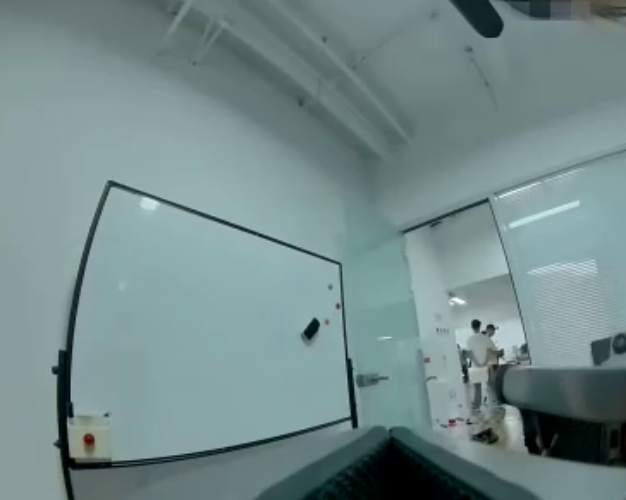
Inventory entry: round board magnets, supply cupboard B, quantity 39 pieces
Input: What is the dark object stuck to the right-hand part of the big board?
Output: It looks like a black whiteboard eraser.
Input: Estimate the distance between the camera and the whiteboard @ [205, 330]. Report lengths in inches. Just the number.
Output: 34.2
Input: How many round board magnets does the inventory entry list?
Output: 39 pieces
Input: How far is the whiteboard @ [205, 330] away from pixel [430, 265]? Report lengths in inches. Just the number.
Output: 83.4
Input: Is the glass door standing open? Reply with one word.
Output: Yes
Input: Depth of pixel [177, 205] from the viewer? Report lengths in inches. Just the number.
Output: 37.9
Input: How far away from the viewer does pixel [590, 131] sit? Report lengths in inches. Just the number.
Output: 49.9
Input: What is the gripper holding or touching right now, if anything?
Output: Nothing that can be seen
